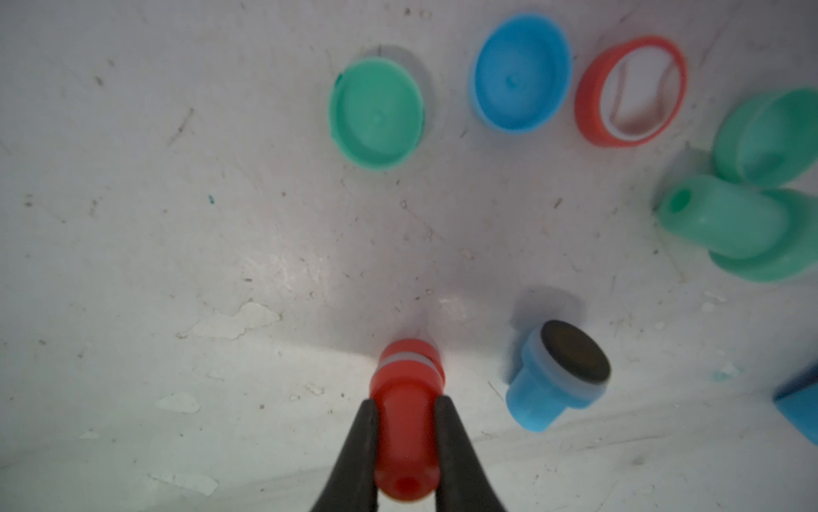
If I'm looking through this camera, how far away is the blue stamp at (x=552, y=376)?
9.5 centimeters
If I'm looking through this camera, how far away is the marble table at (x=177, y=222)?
9.5 centimeters
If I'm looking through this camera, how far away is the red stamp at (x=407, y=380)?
8.9 centimeters
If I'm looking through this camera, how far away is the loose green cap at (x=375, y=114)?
8.3 centimeters
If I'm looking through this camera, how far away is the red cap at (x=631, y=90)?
7.9 centimeters
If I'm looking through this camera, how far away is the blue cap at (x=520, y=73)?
8.1 centimeters
